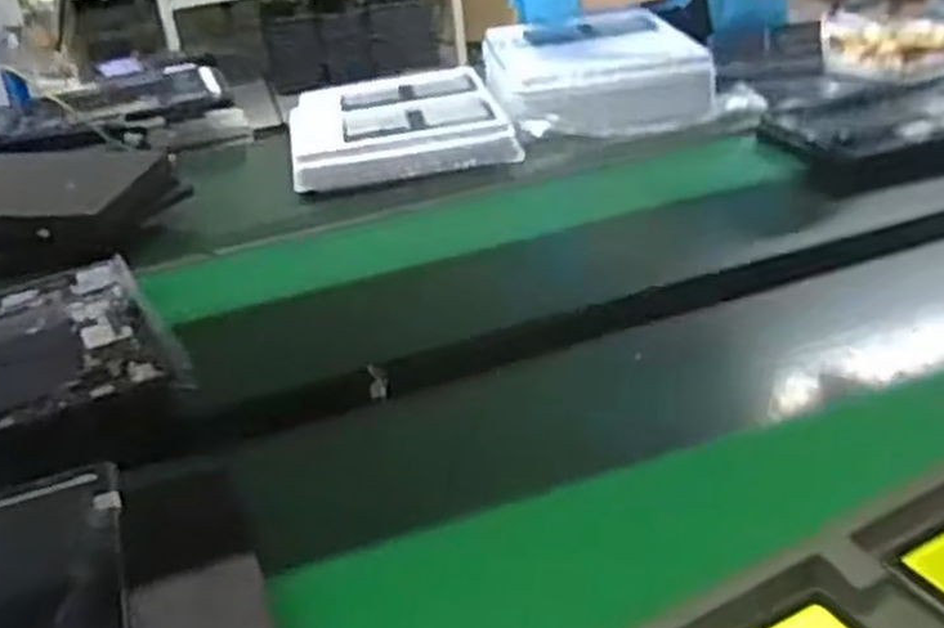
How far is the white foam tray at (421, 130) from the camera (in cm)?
121.7
